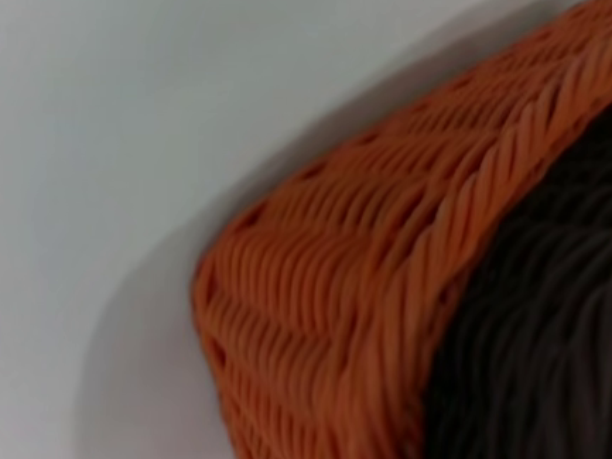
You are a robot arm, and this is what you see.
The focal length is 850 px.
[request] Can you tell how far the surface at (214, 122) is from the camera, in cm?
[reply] 22.3 cm.
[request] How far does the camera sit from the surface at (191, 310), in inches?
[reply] 9.2 in.
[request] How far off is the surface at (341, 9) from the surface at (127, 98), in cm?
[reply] 7.7 cm.
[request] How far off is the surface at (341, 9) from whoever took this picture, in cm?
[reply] 24.7 cm.
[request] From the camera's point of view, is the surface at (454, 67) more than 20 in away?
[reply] No.
